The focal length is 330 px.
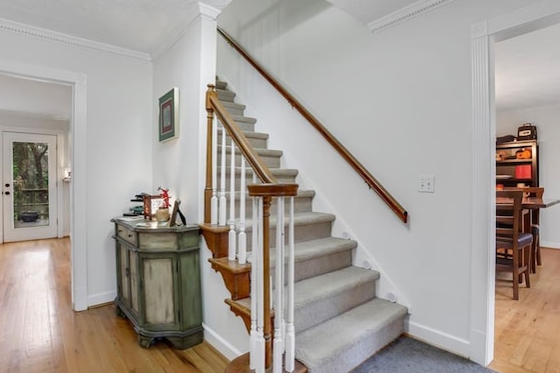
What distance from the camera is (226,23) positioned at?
4.17m

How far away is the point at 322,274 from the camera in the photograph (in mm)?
2384

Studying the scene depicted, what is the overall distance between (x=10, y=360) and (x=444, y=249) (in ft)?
9.45

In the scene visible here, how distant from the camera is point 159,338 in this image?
2314 millimetres

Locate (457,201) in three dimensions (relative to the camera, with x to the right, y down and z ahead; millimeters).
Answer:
(1107, 93, 2031)

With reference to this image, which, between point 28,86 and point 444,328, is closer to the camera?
point 444,328

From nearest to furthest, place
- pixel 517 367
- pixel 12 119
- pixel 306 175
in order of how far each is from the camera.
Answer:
pixel 517 367 < pixel 306 175 < pixel 12 119

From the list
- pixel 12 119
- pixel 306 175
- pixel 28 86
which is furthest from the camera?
pixel 12 119

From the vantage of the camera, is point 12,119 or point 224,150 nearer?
point 224,150

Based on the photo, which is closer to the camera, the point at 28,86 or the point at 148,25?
the point at 148,25

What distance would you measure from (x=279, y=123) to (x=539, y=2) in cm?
217

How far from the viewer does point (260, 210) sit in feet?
5.00

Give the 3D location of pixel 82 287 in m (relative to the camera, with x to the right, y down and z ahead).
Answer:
(-1.76, 0.90, 2.93)

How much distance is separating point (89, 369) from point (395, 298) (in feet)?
6.71

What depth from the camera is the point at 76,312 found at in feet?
9.39

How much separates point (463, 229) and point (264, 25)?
289 cm

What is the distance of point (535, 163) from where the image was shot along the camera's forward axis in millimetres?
5517

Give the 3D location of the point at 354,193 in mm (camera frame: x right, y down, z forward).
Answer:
(599, 56, 2613)

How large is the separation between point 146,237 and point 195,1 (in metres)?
1.68

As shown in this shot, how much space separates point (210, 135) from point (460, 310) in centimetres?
200

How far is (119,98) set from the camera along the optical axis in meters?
3.09

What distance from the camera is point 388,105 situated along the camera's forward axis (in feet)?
7.80

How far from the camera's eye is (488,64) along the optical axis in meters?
1.90
